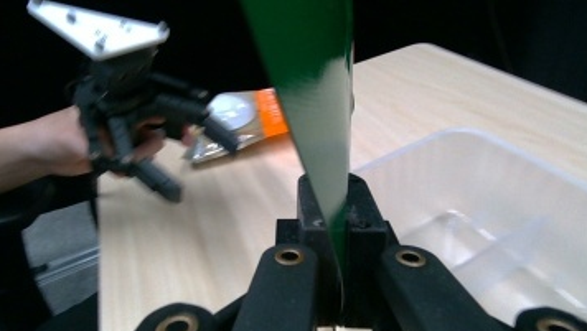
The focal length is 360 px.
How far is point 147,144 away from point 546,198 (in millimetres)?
331

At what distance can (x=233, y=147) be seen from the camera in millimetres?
319

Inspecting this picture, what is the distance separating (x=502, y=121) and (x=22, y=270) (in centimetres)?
63.3

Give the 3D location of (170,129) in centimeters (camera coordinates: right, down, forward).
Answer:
(-11.5, -3.4, 33.7)

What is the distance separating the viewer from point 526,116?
1.484 feet

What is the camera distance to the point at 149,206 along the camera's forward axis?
0.42 m

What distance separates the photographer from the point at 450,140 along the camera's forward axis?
0.992ft

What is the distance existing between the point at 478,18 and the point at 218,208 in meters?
1.35

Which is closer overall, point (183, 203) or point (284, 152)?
point (183, 203)

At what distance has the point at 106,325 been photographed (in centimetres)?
30.7

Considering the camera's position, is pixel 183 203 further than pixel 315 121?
Yes

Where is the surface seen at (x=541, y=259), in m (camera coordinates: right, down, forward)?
(0.195, 0.074, 0.279)

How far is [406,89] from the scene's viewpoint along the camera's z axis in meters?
0.55

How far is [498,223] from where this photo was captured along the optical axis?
12.03 inches

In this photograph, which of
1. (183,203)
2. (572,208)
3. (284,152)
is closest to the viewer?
(572,208)

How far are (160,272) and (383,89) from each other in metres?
0.41

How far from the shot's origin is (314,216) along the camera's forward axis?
0.266 feet
